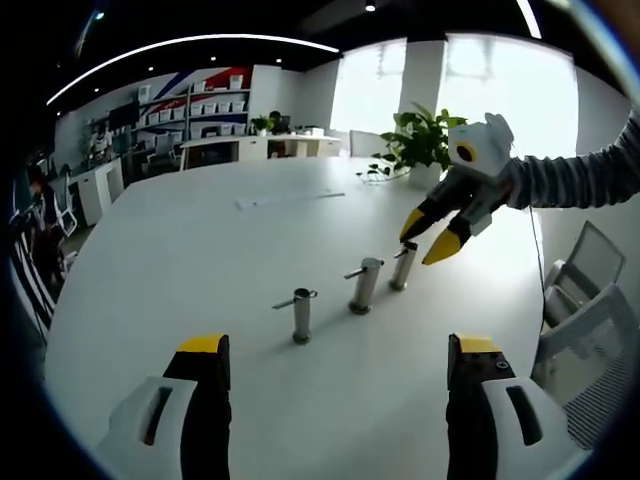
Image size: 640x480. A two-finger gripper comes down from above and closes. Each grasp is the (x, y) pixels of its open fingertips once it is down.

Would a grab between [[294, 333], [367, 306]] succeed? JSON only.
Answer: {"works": false, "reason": "slips"}

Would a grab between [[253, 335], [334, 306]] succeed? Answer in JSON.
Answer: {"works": true}

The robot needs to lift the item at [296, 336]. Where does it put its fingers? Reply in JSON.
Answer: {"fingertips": [[249, 327], [337, 309]]}

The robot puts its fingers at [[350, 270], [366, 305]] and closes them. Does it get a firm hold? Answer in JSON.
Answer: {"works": true}

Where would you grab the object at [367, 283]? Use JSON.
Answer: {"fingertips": [[332, 292], [388, 286]]}

